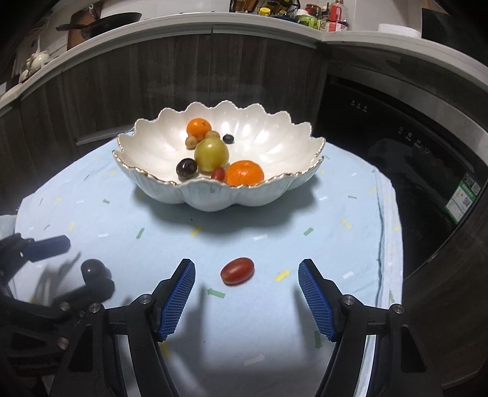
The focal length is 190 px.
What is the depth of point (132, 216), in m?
0.192
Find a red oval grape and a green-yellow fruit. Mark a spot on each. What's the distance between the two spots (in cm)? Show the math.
Red oval grape: pixel (239, 269), depth ≈ 14.6 cm
Green-yellow fruit: pixel (210, 152), depth ≈ 22.8 cm
Gap in the image plane ≈ 12.7 cm
Depth gap = 22.8 − 14.6 = 8.2 cm
Distance = √(gap in the image plane² + depth gap²) = √(12.7² + 8.2²) = 15.1 cm
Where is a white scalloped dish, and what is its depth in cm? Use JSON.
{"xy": [282, 146], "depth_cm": 28.8}
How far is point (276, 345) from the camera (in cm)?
11.2
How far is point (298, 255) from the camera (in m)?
0.174
